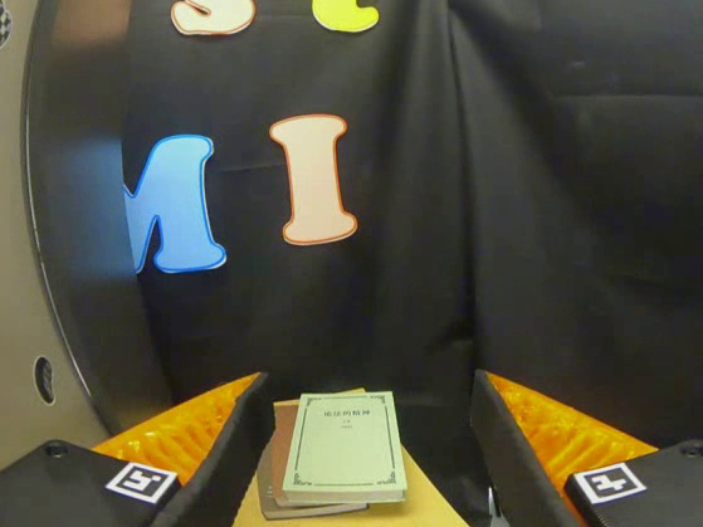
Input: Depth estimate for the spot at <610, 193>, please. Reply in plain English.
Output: The spot at <610, 193> has a depth from the camera of 25.5 in.
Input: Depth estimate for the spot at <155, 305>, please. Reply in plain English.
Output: The spot at <155, 305> has a depth from the camera of 31.6 in.
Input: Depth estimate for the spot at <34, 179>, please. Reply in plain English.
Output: The spot at <34, 179> has a depth from the camera of 9.7 in.
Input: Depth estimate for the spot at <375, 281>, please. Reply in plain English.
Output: The spot at <375, 281> has a depth from the camera of 39.7 in.
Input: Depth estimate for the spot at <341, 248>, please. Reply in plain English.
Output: The spot at <341, 248> has a depth from the camera of 37.4 in.
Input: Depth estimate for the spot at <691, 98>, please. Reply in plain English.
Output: The spot at <691, 98> has a depth from the camera of 18.1 in.
